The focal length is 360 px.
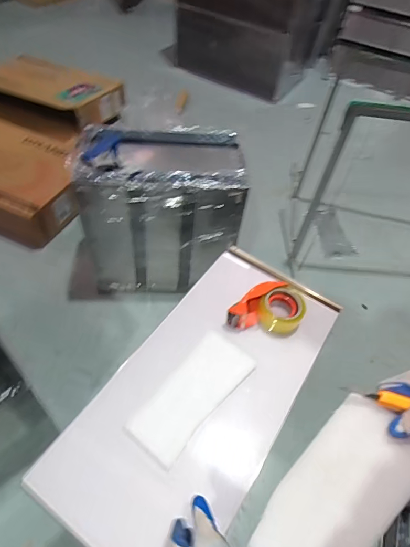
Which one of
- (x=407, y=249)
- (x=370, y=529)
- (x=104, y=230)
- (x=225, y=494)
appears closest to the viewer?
(x=370, y=529)

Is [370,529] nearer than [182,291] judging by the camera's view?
Yes

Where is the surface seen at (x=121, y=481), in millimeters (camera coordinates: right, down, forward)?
(-150, 374, 658)

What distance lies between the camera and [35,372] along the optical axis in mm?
1258

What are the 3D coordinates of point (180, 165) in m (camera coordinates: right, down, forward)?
(-0.092, -0.407, 1.378)

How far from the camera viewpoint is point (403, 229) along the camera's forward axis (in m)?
1.99

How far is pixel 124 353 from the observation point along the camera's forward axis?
1410 millimetres

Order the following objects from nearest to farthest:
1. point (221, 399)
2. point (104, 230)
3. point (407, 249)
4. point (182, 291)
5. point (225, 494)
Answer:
1. point (225, 494)
2. point (221, 399)
3. point (104, 230)
4. point (182, 291)
5. point (407, 249)

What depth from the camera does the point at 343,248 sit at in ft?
6.11

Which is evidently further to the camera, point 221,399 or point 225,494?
point 221,399

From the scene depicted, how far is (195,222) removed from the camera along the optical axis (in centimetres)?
130.0

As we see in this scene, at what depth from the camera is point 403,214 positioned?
205.4 centimetres

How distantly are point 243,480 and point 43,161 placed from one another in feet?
4.63

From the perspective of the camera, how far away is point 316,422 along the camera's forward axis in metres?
1.38

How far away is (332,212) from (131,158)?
1179 millimetres

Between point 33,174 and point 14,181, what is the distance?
0.08 m

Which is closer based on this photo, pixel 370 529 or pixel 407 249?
pixel 370 529

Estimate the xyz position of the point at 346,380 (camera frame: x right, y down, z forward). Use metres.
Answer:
(0.566, 0.428, 1.455)

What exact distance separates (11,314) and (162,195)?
2.326 ft

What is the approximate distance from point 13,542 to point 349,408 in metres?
1.04

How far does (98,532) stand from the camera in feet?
1.97

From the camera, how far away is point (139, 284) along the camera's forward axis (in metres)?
1.51

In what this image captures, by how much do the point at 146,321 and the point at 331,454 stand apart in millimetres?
1057
